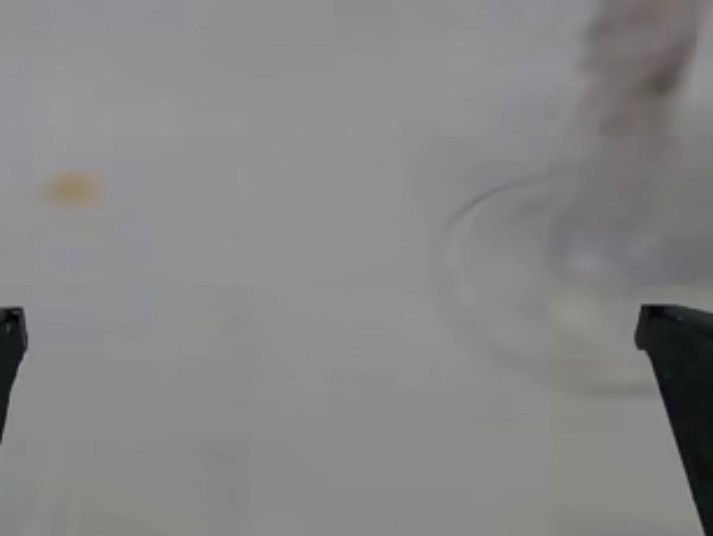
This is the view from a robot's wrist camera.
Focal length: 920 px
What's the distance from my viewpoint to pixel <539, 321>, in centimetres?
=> Around 20.2 centimetres
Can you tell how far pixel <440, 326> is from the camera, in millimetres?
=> Around 200 millimetres
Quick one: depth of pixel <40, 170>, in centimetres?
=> Around 23.7 centimetres
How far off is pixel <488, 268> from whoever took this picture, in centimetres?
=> Around 21.5 centimetres
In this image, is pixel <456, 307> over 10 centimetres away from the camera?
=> Yep
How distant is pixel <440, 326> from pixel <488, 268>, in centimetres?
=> Around 2.3 centimetres
